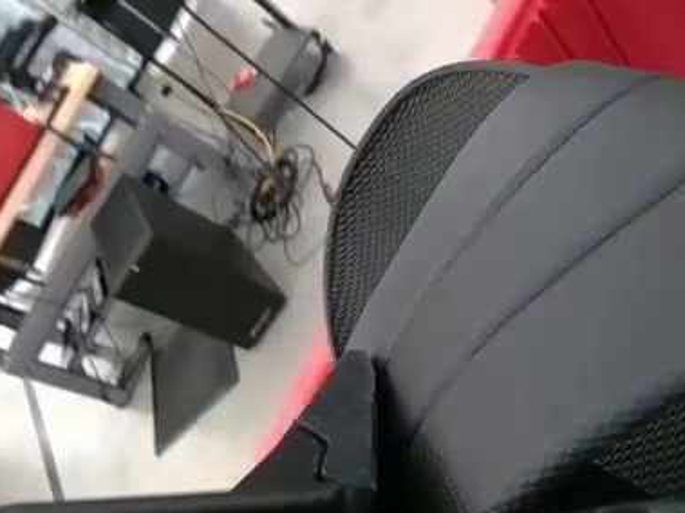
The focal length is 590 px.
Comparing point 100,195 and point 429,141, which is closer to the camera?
point 429,141

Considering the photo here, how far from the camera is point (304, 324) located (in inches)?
80.20

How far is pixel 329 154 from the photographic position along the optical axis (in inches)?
95.04

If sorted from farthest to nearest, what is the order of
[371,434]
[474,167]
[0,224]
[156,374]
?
[156,374]
[0,224]
[474,167]
[371,434]

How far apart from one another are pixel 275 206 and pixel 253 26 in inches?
57.08

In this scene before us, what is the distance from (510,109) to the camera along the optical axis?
103mm

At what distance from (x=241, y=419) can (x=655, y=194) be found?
210.6 cm

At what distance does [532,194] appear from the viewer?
0.289 ft

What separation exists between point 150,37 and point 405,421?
2.998 meters

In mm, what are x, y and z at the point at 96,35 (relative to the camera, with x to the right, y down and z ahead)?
(-1091, -981, 2615)

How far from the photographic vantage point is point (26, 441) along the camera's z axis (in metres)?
3.056

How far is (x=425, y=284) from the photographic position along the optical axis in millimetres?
100

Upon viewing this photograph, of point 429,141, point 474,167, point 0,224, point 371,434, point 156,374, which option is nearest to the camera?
point 371,434

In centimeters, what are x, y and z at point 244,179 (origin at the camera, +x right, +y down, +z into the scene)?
(-45.4, -35.6, 273.9)

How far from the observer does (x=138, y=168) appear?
2486mm

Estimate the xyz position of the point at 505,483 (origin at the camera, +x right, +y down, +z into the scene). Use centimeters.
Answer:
(1.7, 2.4, 6.2)

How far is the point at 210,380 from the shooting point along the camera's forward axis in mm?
2276

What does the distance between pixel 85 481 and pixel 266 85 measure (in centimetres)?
202.5

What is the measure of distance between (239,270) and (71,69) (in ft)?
3.840

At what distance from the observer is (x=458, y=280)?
0.092 metres

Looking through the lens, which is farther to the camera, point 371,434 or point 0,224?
point 0,224

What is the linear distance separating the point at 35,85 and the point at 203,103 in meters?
0.744

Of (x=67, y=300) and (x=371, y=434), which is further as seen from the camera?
(x=67, y=300)
